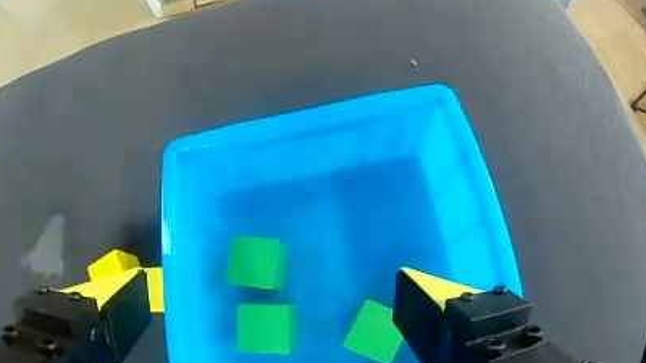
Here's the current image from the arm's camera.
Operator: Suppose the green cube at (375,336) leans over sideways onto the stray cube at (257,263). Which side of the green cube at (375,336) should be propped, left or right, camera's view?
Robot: left
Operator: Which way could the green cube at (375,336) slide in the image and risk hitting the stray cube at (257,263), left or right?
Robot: left
